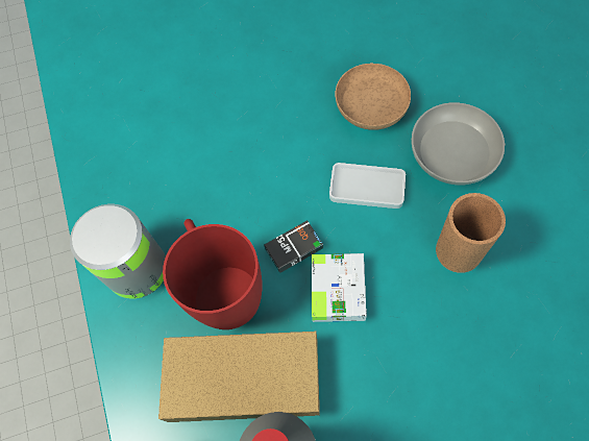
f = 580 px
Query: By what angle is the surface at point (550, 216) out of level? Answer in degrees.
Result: 0°
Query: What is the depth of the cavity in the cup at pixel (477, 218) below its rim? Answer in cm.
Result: 9cm
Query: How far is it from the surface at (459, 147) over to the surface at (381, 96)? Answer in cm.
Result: 13cm
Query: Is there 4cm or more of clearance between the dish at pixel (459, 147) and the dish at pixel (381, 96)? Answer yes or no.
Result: No
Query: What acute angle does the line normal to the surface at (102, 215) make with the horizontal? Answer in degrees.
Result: 90°
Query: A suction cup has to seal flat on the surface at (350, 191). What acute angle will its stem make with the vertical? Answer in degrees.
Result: 0°
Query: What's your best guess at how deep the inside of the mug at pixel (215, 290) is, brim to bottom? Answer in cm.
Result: 10cm
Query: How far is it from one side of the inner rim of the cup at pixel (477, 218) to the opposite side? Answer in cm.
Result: 5cm
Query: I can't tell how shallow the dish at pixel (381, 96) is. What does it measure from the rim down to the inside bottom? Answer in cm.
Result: 2cm
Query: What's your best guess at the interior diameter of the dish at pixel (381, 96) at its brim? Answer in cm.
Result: 10cm
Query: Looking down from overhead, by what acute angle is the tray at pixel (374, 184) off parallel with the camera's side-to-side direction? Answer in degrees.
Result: 8°
